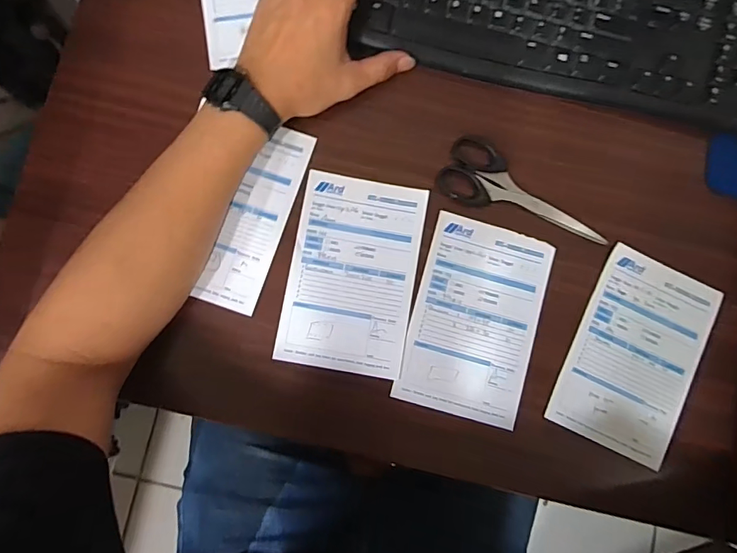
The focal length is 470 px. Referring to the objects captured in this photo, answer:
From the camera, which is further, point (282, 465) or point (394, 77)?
point (282, 465)

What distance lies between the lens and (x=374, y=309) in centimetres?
40.0

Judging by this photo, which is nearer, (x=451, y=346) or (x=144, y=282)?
(x=144, y=282)

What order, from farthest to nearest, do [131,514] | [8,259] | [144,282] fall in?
1. [131,514]
2. [8,259]
3. [144,282]

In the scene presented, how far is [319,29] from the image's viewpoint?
0.36m

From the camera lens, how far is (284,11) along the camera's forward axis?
365mm

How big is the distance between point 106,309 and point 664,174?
47.1cm

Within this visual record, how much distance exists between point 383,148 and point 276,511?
1.318 ft

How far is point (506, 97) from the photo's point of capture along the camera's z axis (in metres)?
0.42

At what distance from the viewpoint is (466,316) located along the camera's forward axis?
40.5cm

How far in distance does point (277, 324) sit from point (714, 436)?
0.38 m

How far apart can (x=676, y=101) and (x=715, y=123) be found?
39 mm

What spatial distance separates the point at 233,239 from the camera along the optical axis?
1.294ft

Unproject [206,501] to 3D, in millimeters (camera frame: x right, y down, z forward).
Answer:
(-184, 254, 523)

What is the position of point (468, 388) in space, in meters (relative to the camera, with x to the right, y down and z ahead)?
(0.083, 0.093, 0.398)

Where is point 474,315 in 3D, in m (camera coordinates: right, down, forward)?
(0.090, 0.033, 0.405)

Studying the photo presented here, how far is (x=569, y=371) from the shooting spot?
1.329 feet

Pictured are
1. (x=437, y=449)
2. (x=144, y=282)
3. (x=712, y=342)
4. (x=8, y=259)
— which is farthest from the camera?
(x=437, y=449)

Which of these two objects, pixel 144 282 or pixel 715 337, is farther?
pixel 715 337

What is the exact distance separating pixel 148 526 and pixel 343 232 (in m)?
1.03

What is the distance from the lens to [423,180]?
0.42 metres

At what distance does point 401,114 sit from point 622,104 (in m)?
0.19

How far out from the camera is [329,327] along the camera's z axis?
39.4 centimetres
